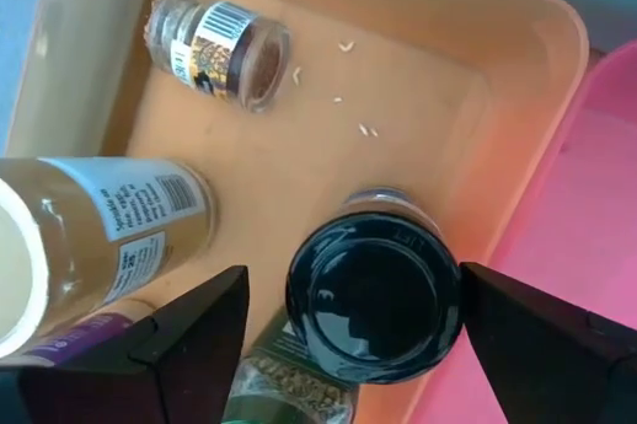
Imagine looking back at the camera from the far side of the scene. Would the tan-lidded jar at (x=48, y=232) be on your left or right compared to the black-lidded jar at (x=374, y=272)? right
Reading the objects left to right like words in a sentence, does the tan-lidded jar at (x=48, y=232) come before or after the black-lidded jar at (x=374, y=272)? before
